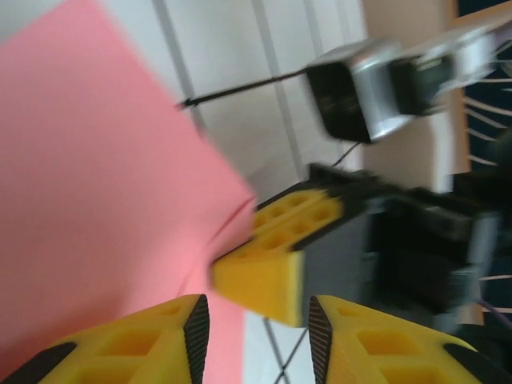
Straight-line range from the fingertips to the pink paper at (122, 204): 6.0 cm.
